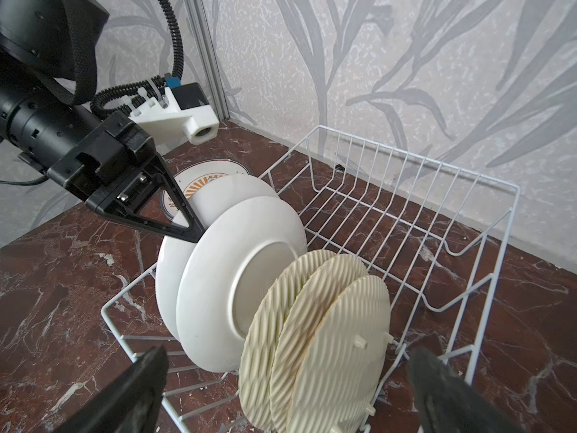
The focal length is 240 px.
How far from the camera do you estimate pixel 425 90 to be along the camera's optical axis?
0.419m

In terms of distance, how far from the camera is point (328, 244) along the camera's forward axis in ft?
1.450

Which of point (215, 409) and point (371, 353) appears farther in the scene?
point (215, 409)

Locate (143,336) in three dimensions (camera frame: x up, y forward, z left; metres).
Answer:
(-0.169, 0.364, 0.219)

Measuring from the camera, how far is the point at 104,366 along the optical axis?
1.117 ft

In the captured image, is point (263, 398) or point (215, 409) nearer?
point (263, 398)

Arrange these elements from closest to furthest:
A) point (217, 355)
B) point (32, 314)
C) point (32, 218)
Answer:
point (217, 355)
point (32, 314)
point (32, 218)

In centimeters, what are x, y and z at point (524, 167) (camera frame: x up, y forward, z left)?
(7.2, 38.8, -37.1)

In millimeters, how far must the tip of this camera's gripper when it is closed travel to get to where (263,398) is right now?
143

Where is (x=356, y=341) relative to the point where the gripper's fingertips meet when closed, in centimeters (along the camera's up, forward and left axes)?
(-4.7, 11.0, -5.7)

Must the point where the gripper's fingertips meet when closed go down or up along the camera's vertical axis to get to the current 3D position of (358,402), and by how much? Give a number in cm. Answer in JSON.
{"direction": "down", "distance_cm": 10.4}

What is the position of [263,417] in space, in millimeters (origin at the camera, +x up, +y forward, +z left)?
(-161, 208, 22)

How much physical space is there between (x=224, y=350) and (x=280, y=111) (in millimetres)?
578

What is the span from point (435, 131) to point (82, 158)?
505 millimetres

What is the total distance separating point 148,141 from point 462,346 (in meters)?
0.429

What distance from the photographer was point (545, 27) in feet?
0.987

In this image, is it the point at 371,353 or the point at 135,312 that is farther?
the point at 135,312

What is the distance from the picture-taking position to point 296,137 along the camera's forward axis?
68.4 centimetres

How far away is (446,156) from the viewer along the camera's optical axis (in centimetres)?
45.6

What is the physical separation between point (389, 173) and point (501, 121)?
0.202m

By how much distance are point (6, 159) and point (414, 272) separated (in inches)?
32.83

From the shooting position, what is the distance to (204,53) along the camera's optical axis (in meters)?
0.704

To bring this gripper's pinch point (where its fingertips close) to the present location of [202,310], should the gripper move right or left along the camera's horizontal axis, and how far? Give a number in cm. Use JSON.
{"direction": "left", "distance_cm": 8.1}

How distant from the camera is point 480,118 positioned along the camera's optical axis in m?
0.391

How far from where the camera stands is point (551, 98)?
1.082ft

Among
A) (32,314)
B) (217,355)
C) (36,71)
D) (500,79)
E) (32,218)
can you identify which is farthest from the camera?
(32,218)

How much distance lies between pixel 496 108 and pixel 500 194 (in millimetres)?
142
